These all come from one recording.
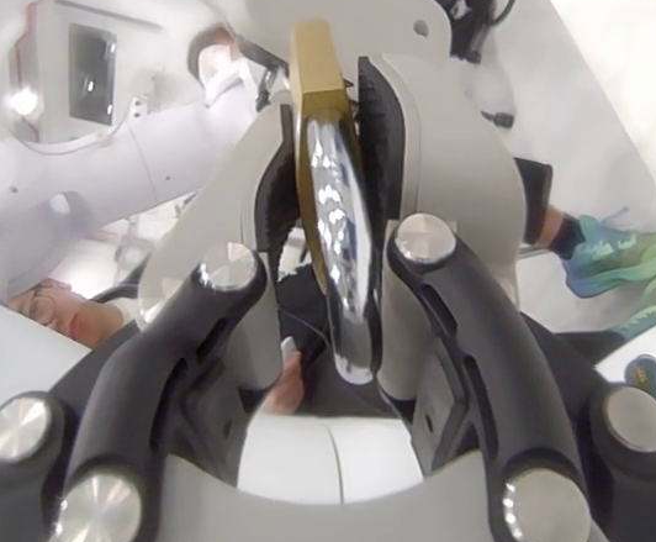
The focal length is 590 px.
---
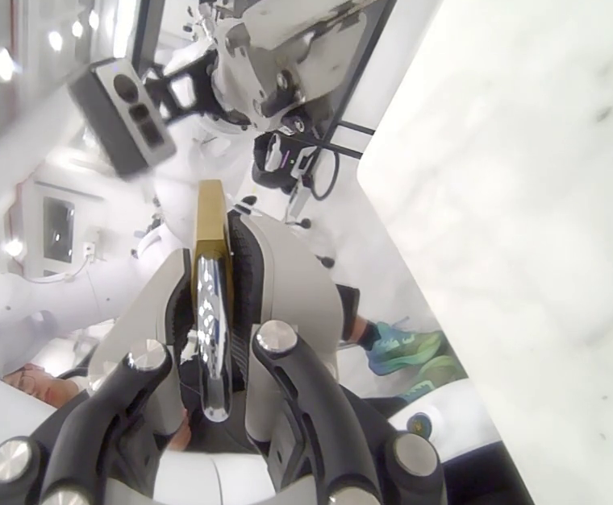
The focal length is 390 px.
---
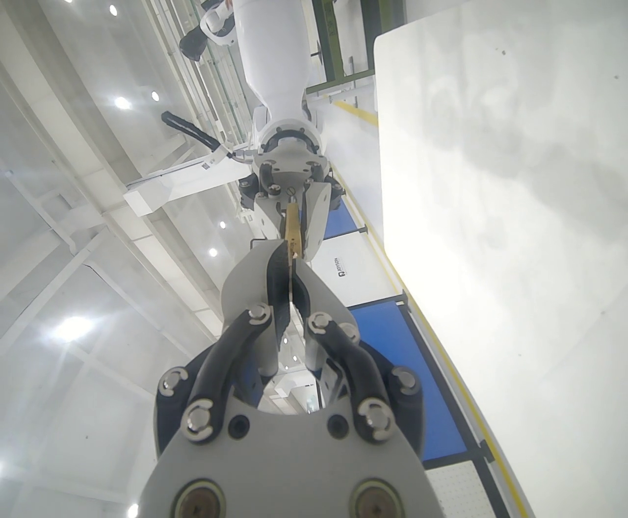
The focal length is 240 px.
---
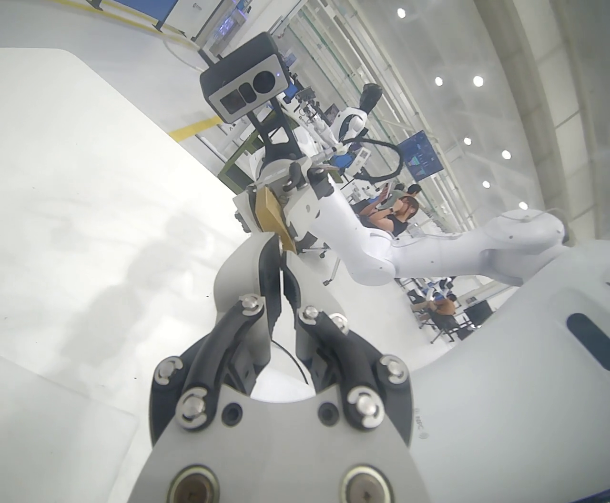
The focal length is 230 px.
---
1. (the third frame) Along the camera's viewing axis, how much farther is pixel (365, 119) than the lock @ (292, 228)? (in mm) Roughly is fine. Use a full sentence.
The depth offset of pixel (365, 119) relative to the lock @ (292, 228) is 2388 mm.
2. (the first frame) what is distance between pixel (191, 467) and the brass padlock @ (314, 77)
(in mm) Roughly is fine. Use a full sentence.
The distance separating pixel (191, 467) and the brass padlock @ (314, 77) is roughly 75 mm.
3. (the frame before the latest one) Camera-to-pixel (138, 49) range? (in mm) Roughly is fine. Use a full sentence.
In camera coordinates, pixel (138, 49) has a depth of 3591 mm.
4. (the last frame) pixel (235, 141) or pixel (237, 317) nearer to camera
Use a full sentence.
Of pixel (237, 317) and pixel (235, 141), the one nearer the lens is pixel (237, 317).
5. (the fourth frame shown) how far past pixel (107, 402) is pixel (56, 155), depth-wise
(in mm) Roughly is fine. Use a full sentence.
Measured from the camera, pixel (56, 155) sits behind pixel (107, 402) by 98 mm.
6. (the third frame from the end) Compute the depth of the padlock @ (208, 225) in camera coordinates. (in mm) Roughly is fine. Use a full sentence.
Relative to the camera, the padlock @ (208, 225) sits at a depth of 114 mm.
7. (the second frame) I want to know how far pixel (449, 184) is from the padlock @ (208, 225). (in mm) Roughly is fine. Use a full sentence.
The distance of pixel (449, 184) from the padlock @ (208, 225) is about 358 mm.
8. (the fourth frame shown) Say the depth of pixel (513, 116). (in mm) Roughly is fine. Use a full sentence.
Pixel (513, 116) sits 3276 mm from the camera.
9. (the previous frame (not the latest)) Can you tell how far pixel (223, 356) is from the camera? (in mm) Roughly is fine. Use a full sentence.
Seen from the camera, pixel (223, 356) lies at a depth of 77 mm.
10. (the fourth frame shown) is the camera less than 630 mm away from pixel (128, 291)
yes
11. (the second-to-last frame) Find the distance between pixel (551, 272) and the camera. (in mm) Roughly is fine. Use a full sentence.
The depth of pixel (551, 272) is 224 mm.
